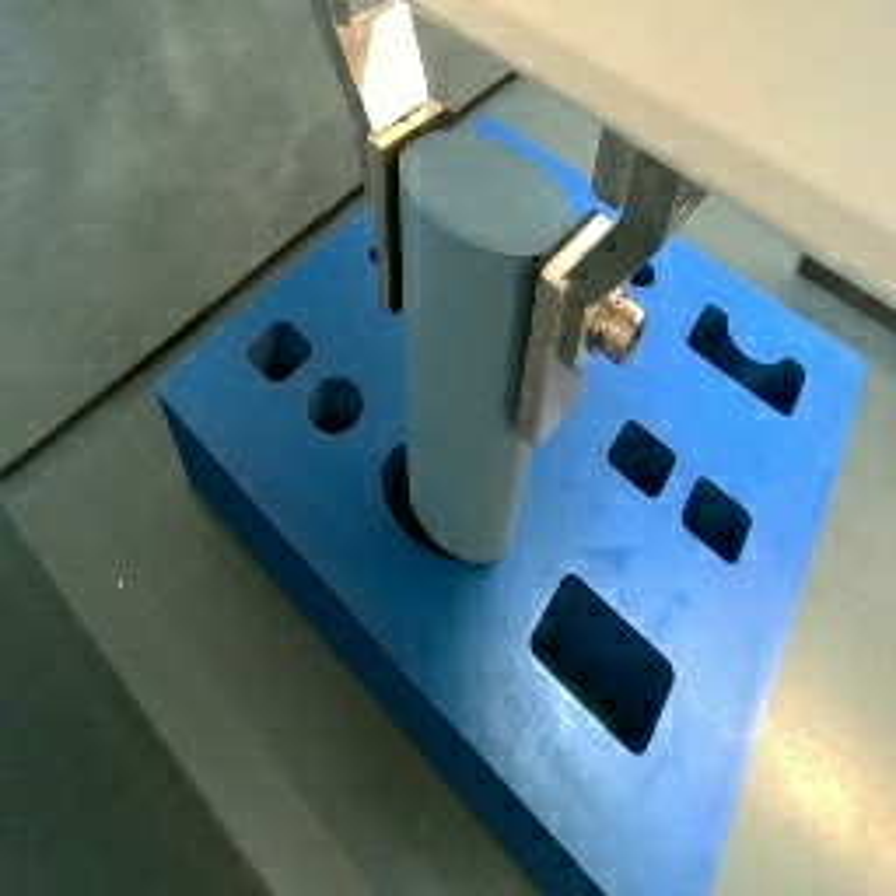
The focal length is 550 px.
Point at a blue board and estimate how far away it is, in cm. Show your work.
Pixel: (596, 691)
Endpoints: (373, 688), (800, 320)
Apparent span = √((800 − 373)² + (688 − 320)²) = 564 px
True span ≈ 24.5 cm
Depth = focal length × true span / apparent span = 550 × 24.5 / 564 = 23.9 cm
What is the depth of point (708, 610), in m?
0.194
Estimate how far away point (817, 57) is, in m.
0.060
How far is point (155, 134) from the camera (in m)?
0.285
